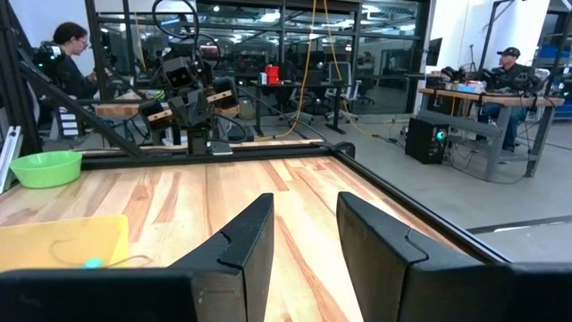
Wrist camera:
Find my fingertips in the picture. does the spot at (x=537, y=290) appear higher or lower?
lower
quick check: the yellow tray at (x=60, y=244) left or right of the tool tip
left
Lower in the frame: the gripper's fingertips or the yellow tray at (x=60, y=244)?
the yellow tray at (x=60, y=244)
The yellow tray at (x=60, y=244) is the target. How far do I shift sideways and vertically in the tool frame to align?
269 millimetres to the left; 152 millimetres down
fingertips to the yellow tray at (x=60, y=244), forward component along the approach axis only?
179 millimetres
